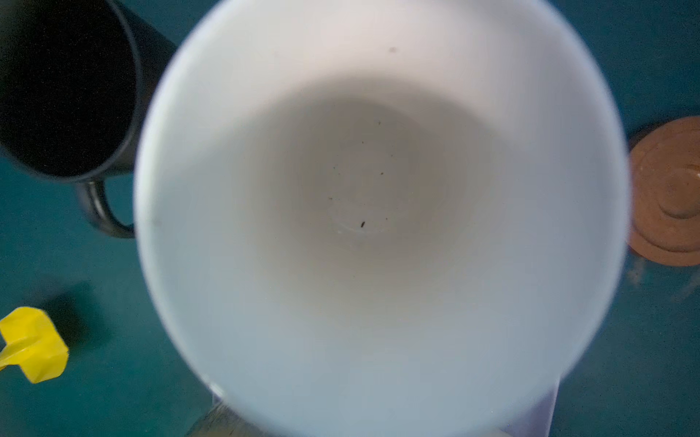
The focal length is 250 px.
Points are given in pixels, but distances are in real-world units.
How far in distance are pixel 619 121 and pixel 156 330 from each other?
17.94 inches

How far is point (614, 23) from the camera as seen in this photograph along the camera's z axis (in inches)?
7.55

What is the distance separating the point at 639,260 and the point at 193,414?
1.456ft

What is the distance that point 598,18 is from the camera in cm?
19.2

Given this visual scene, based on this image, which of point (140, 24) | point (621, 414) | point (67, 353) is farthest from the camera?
point (67, 353)

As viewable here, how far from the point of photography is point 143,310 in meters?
0.25

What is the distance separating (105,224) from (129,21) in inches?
3.74

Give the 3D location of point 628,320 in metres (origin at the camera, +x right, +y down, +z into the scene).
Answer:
(0.246, 0.100, 0.218)

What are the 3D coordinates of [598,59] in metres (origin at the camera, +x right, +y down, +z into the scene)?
(0.197, -0.106, 0.195)

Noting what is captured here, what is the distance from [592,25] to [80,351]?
55.1cm

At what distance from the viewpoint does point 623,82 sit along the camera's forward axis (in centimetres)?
19.6

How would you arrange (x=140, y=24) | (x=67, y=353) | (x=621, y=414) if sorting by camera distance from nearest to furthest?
1. (x=140, y=24)
2. (x=621, y=414)
3. (x=67, y=353)

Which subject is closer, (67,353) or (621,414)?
(621,414)

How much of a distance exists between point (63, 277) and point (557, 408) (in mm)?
496

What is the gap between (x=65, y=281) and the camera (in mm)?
248

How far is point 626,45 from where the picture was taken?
193mm

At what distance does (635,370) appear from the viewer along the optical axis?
22.3 cm

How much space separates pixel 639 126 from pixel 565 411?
0.25 metres

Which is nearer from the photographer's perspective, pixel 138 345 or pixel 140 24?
pixel 140 24

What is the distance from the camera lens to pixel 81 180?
0.12m

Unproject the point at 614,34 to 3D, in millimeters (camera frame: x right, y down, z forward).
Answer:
(207, -123, 193)

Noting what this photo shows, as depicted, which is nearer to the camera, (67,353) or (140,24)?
(140,24)

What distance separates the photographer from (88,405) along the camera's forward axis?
263mm
